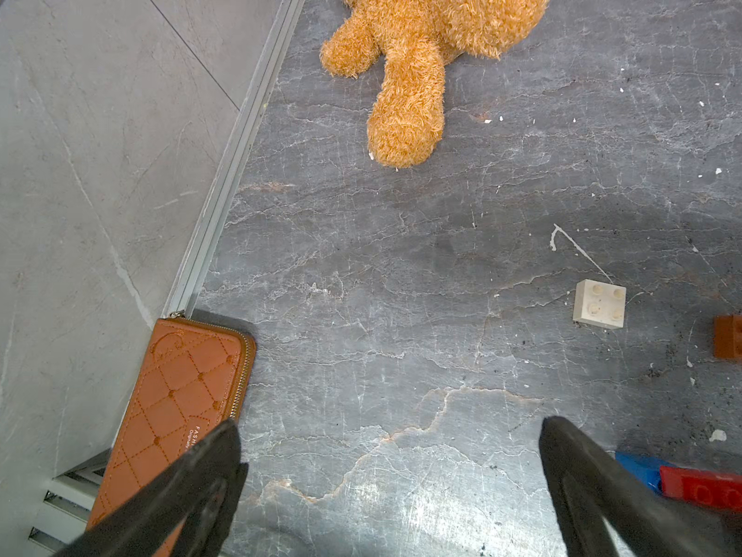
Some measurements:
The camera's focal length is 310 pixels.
1. Seen from the wrist camera, is moving the brown wallet at <188, 393> toward the teddy bear at <420, 31> a move to the right or to the left?
right
2. Tell me whether the teddy bear at <420, 31> needs to go down or up in the image to reach the brown wallet at <188, 393>.
down
